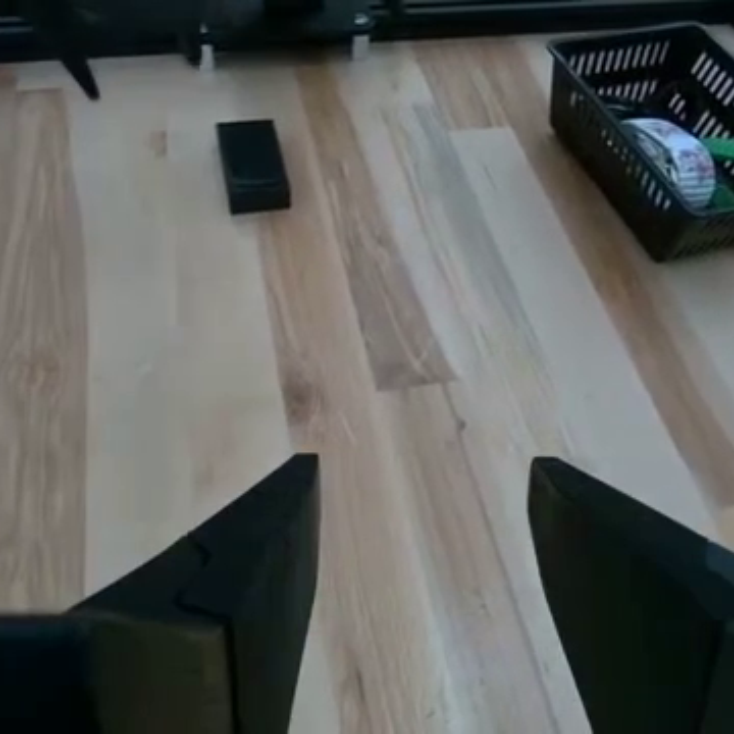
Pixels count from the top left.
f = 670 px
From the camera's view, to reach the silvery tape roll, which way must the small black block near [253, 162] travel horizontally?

Right

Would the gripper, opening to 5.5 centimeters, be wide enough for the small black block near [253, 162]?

Yep

